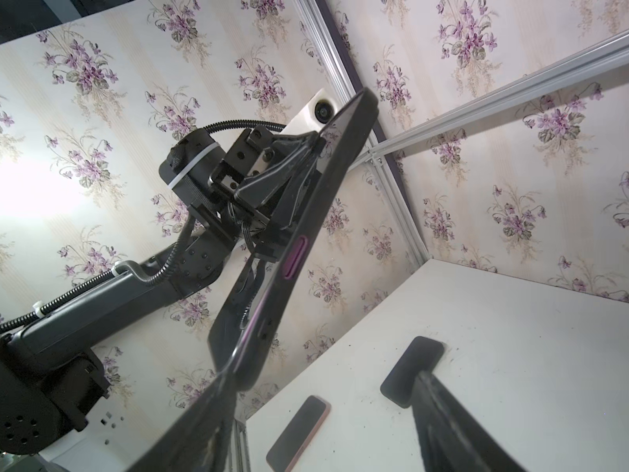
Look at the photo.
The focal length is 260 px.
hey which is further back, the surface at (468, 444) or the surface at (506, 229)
the surface at (506, 229)
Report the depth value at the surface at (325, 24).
74.0 centimetres
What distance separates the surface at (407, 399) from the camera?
49.8 centimetres
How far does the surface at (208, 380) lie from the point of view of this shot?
71.9 centimetres
